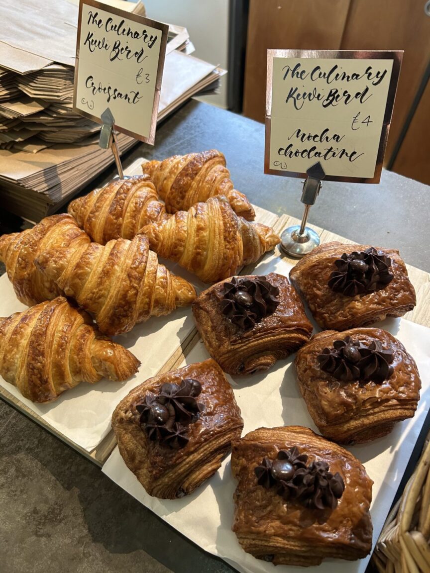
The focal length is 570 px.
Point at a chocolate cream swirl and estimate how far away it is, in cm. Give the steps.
Pixel: (301, 479)
Edges: (260, 464), (341, 494)
Size in the image = √((341 − 260)² + (494 − 464)²) = 86 px
True size ≈ 5.8 cm
Depth = focal length × true size ÷ size in the image = 570 × 5.8 ÷ 86 = 38.4 cm
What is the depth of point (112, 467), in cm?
43.6
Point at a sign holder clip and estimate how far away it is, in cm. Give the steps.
Pixel: (303, 233)
Edges: (295, 257), (318, 161)
Size in the image = √((318 − 295)² + (257 − 161)²) = 99 px
True size ≈ 10.0 cm
Depth = focal length × true size ÷ size in the image = 570 × 10.0 ÷ 99 = 57.6 cm
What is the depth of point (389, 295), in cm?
46.7
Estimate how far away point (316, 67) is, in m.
0.45
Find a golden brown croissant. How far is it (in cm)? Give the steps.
Pixel: (116, 282)
Edges: (36, 261), (192, 300)
Size in the image = √((192 − 36)² + (300 − 261)²) = 161 px
True size ≈ 13.3 cm
Depth = focal length × true size ÷ size in the image = 570 × 13.3 ÷ 161 = 47.1 cm
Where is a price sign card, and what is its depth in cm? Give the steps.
Pixel: (329, 112)
Edges: (270, 172), (388, 52)
Size in the image = √((388 − 270)² + (172 − 52)²) = 168 px
True size ≈ 13.6 cm
Depth = focal length × true size ÷ size in the image = 570 × 13.6 ÷ 168 = 46.1 cm
